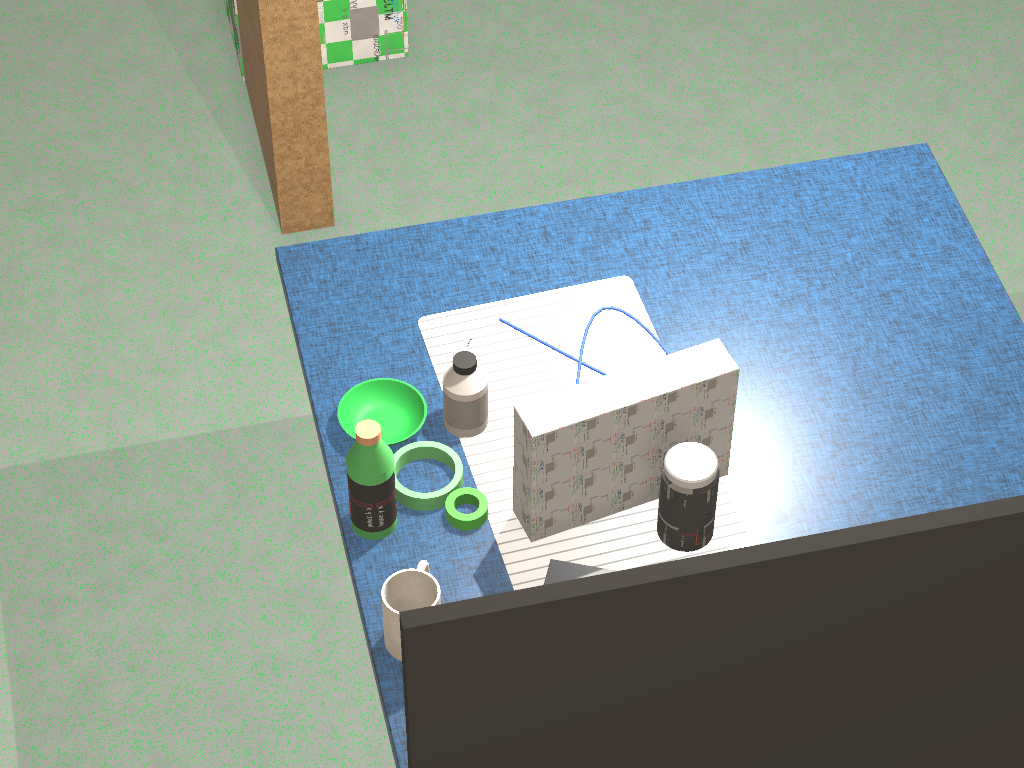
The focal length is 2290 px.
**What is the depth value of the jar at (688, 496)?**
2.71 m

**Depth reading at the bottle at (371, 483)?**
2.72 m

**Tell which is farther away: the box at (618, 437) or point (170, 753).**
point (170, 753)

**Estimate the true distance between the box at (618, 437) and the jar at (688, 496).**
0.11 m

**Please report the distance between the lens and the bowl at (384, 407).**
2.95 m

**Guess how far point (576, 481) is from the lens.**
2.75 m

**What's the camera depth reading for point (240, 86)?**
4.72 m

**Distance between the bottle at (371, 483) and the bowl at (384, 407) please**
0.24 m

